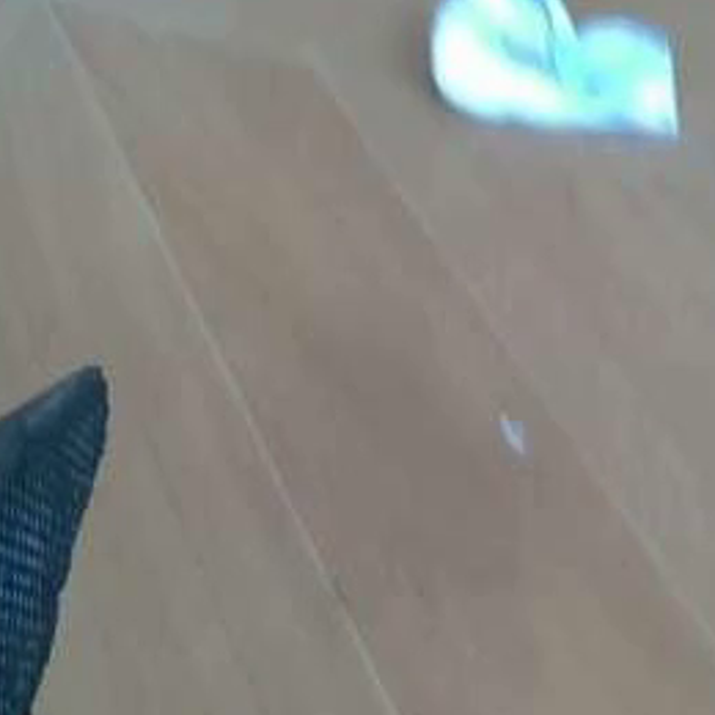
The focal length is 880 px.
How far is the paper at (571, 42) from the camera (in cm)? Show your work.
Real size ≈ 16.2 cm
Opposite edges: (440, 1), (673, 75)
Size in pixels = √((673 − 440)² + (75 − 1)²) = 244 px
Depth = focal length × real size ÷ size in pixels = 880 × 16.2 ÷ 244 = 58.4 cm
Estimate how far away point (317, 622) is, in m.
0.390
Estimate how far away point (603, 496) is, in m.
0.437
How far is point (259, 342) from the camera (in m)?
0.469
